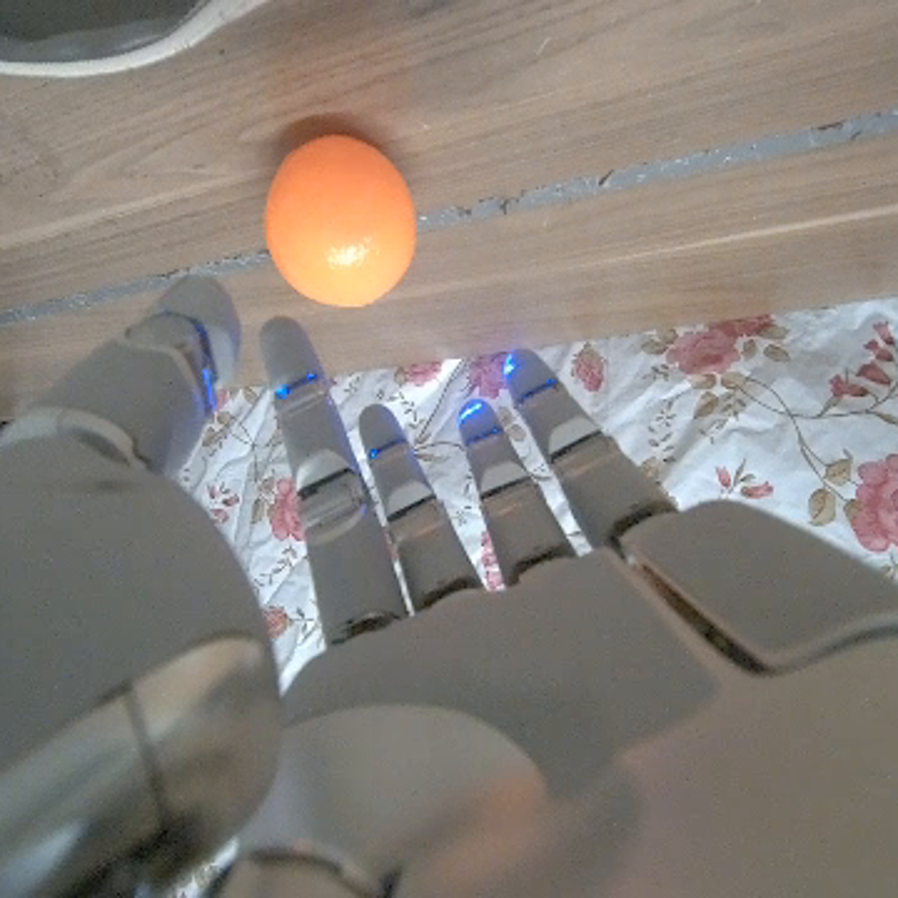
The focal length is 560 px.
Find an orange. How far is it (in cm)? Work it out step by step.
Pixel: (337, 215)
Endpoints: (265, 220), (415, 220)
Apparent size = 415 - 265 = 150 px
Physical size ~ 7.0 cm
Depth = focal length * physical size / apparent size = 560 * 7.0 / 150 = 26.1 cm
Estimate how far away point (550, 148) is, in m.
0.290
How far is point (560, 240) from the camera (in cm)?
37.9
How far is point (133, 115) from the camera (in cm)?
25.7
